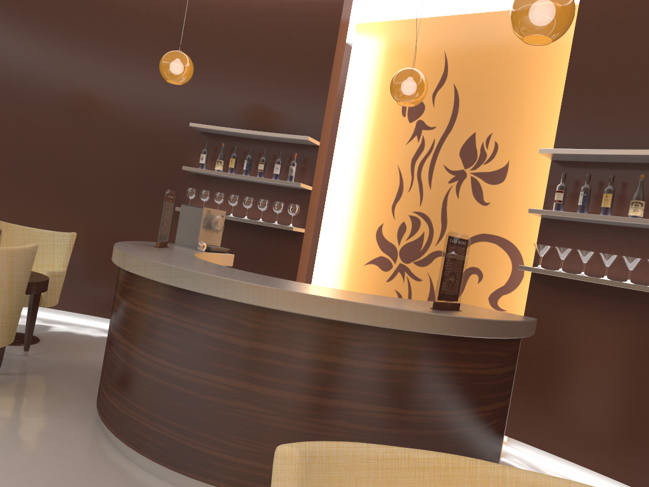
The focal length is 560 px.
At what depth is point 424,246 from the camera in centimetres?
565

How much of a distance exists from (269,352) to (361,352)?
44 cm

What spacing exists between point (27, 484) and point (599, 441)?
11.5ft

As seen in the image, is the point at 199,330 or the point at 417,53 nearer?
the point at 199,330

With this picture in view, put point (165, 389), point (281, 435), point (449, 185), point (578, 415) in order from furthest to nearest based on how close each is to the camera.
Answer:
point (449, 185)
point (578, 415)
point (165, 389)
point (281, 435)

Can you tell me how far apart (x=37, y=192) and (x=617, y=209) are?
18.2ft

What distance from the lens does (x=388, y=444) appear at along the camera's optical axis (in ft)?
9.01

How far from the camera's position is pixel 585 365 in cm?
397

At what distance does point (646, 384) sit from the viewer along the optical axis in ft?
12.1

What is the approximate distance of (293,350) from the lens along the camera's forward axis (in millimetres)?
2680

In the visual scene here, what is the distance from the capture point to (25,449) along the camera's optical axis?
2.97m

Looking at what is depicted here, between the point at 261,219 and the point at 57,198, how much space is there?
7.56ft

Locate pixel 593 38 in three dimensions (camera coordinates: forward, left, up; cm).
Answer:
(418, -200, 153)

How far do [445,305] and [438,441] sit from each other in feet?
2.27

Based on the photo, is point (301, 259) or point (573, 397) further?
point (301, 259)

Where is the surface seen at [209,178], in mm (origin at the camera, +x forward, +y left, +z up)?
(5913, 1210, 683)

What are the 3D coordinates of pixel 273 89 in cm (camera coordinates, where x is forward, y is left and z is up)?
(575, 52, 158)

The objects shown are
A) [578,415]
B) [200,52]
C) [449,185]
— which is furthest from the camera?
[200,52]

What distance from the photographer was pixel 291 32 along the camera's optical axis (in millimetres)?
5713

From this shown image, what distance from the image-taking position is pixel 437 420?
9.34 ft

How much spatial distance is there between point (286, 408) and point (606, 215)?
2591 millimetres

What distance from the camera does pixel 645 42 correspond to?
393 centimetres
